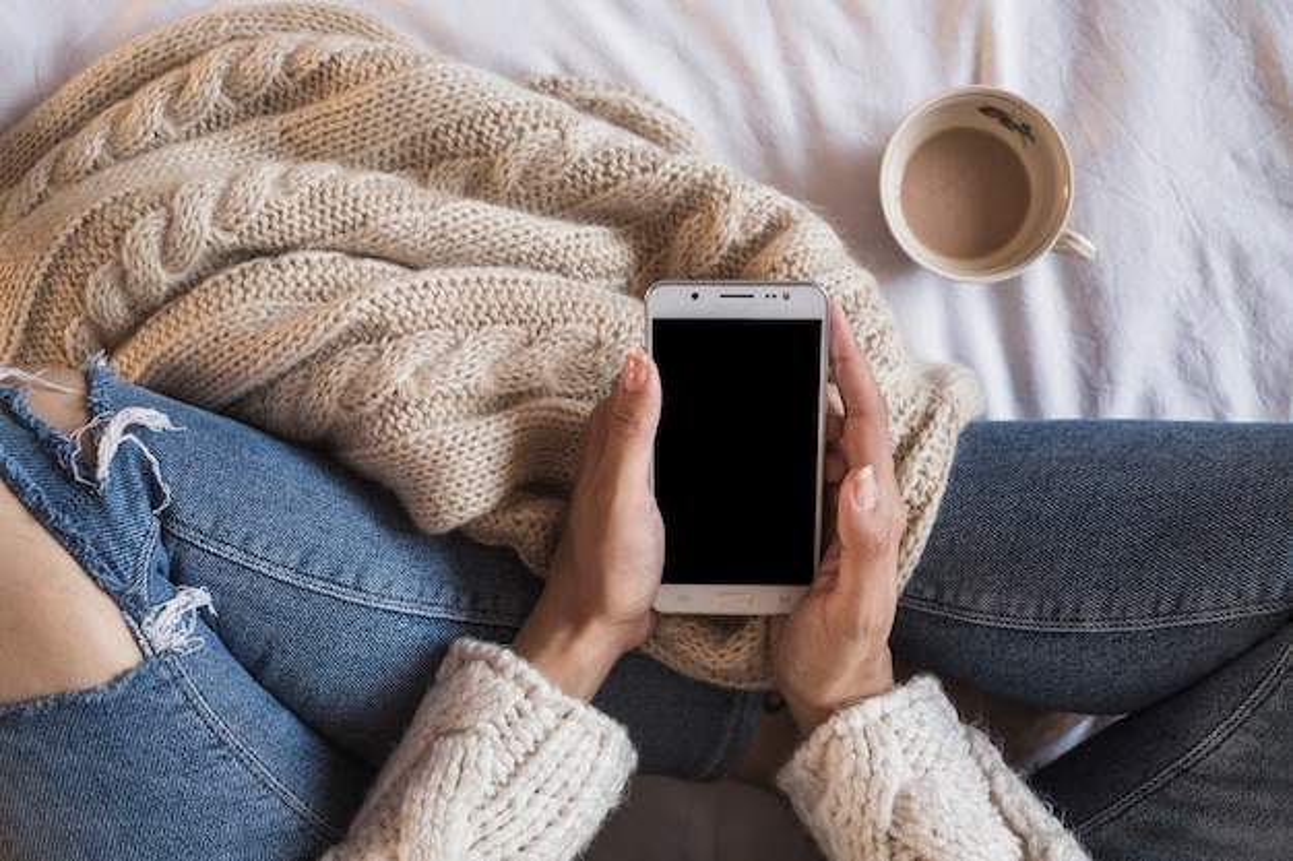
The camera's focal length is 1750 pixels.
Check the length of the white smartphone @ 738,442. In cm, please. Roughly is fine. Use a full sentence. In the real world, the longest dimension of the white smartphone @ 738,442 is about 14cm.
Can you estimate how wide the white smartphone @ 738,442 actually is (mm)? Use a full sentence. A grasp on the white smartphone @ 738,442 requires a jaw opening of about 69mm.
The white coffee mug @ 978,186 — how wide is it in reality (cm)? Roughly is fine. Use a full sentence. The white coffee mug @ 978,186 is approximately 9cm in width.
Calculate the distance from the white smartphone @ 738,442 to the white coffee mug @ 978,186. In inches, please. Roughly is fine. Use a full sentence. The estimated distance from the white coffee mug @ 978,186 to the white smartphone @ 738,442 is 8in.
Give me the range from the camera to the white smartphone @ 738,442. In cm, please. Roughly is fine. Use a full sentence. From the viewpoint of this photo, the white smartphone @ 738,442 is 73cm away.
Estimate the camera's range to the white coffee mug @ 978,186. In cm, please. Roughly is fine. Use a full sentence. The white coffee mug @ 978,186 is at a depth of 84cm.
